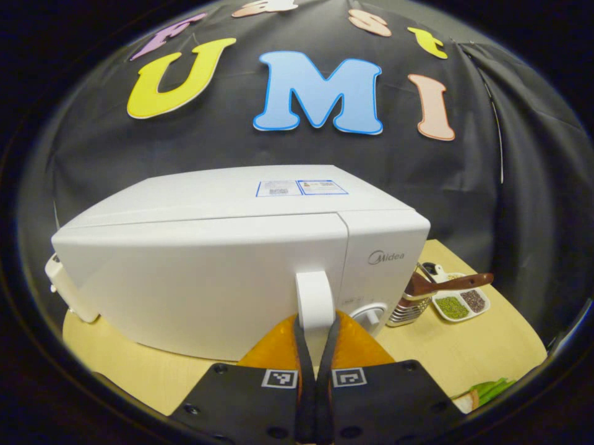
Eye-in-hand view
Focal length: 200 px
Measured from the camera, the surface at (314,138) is 47.5 centimeters away.
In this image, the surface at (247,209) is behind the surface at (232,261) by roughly 2.5 centimeters.
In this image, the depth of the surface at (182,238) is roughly 11.6 centimeters.
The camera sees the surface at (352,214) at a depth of 14.2 centimeters.
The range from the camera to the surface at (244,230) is 12.3 centimeters.
